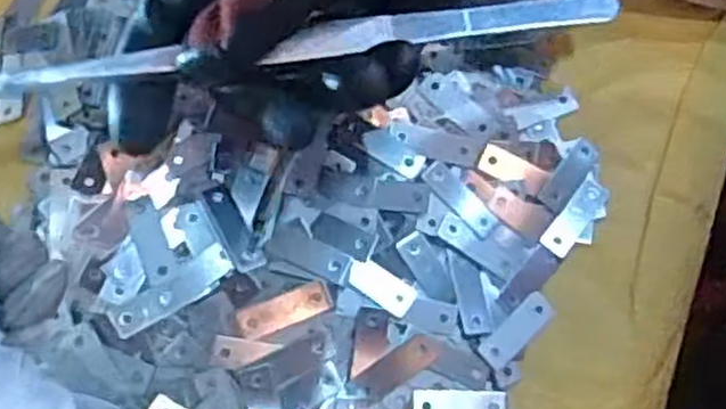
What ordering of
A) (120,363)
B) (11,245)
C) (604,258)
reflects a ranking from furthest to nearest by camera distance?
(604,258), (120,363), (11,245)

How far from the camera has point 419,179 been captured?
1.130ft

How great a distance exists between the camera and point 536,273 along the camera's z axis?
342 millimetres

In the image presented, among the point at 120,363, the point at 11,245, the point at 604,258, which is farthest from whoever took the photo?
the point at 604,258

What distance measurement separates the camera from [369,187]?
339 millimetres

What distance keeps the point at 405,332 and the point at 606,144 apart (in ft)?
0.393

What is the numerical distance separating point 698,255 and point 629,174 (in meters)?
0.043

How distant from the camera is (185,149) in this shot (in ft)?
1.104

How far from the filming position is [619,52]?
1.246ft

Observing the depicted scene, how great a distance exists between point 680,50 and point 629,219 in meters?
0.086

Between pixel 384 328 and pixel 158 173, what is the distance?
105 mm

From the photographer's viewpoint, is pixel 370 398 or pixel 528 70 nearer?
pixel 370 398

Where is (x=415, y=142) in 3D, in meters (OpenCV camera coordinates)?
(0.021, -0.025, 0.349)

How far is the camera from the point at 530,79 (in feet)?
1.226

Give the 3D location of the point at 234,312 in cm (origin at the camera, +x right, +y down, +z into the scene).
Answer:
(-4.8, 4.0, 32.0)

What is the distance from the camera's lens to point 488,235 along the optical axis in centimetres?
34.3

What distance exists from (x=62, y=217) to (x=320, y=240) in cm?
9.9

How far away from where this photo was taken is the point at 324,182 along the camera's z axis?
1.111 ft

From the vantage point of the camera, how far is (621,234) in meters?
0.348

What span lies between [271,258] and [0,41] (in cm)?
15.2

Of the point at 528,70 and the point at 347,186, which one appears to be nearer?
the point at 347,186

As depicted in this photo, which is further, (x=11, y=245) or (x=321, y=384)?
(x=321, y=384)

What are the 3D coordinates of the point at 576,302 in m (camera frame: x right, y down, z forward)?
(0.084, 0.039, 0.339)
